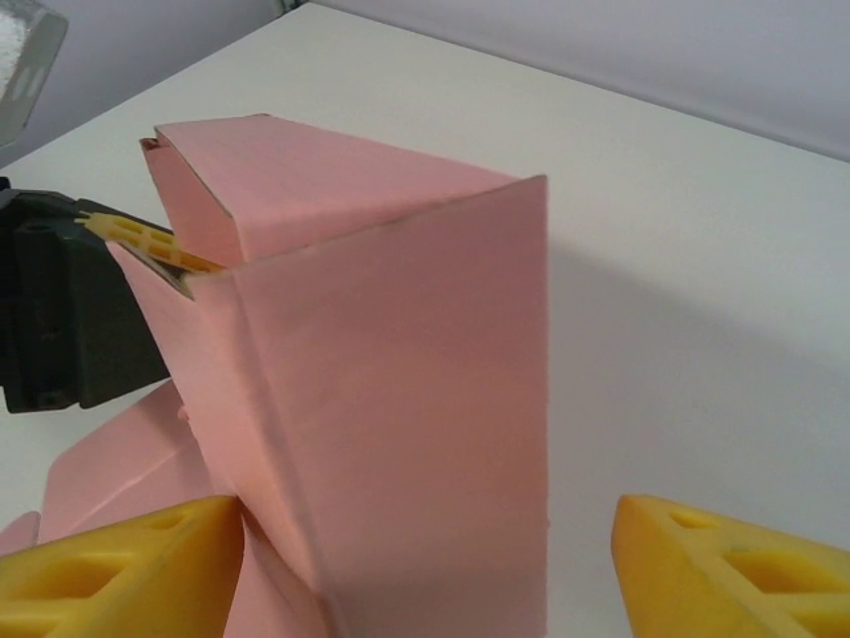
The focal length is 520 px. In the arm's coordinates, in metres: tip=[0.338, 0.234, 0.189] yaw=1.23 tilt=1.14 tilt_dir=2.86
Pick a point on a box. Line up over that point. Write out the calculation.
Box: at (400, 374)
Where the gripper would land: (432, 515)
Gap right in the picture ≈ 0.000 m
Gap up in the picture ≈ 0.009 m
Picture right, in the arm's axes = (cos(yaw), sin(yaw)) = (cos(1.23), sin(1.23)) = (0.334, 0.942)
Picture up, in the arm's axes = (-sin(yaw), cos(yaw)) = (-0.942, 0.334)
Move = gap right · picture right + gap up · picture up = 0.000 · (0.334, 0.942) + 0.009 · (-0.942, 0.334) = (-0.008, 0.003) m
Goal = tip + move = (0.338, 0.234) + (-0.008, 0.003) = (0.330, 0.237) m
Length of the move = √((-0.008)² + 0.003²) = 0.009 m
Lined up to begin with (within 0.02 m)? 0.009 < 0.02, so yes
